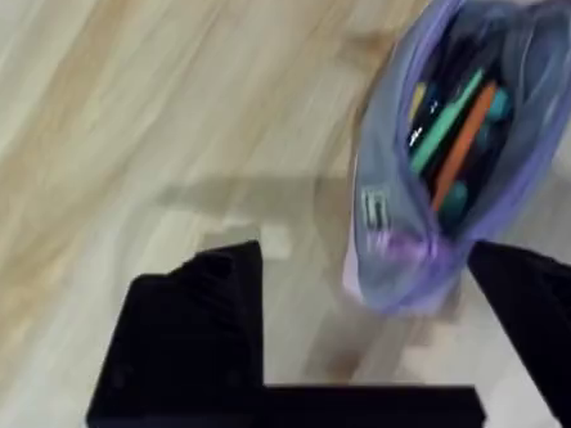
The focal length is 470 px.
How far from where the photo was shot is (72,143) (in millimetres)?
357

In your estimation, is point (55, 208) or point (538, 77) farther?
point (55, 208)

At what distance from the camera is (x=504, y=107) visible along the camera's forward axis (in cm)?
32.5

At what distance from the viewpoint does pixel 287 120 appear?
1.172ft

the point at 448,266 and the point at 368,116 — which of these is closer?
the point at 448,266

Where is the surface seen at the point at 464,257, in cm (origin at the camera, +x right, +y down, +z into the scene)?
(9.9, 2.4, 26.5)

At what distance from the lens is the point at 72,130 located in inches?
14.07

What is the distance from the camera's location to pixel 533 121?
0.906ft

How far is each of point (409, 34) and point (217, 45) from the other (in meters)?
0.149

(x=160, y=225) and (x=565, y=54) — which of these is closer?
(x=565, y=54)

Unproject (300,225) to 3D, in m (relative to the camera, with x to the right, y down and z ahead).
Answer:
(0.011, 0.009, 0.351)

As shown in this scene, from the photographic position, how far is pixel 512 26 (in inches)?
12.37

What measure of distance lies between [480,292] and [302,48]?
8.84 inches

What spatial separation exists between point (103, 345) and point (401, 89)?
27.5 centimetres

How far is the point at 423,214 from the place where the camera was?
26.7cm

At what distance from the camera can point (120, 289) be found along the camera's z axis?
1.140ft

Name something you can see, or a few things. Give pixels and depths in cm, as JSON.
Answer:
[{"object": "open bag", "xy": [457, 165], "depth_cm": 31.6}, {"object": "orange pen", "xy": [467, 142], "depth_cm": 31.9}, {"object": "green pen", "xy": [446, 121], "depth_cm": 31.7}]

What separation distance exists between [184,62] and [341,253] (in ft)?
0.624
